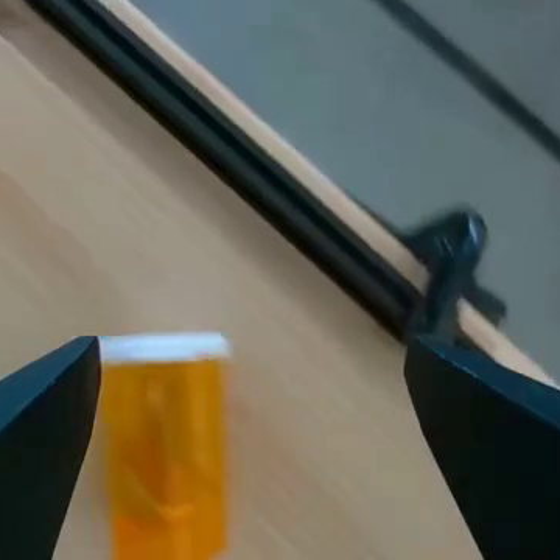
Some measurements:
To be in line with the orange bottle at (164, 367), the fingertips should slide 3.4 cm to the left.
The remaining forward travel before the fingers are even with the orange bottle at (164, 367) is 8.9 cm.
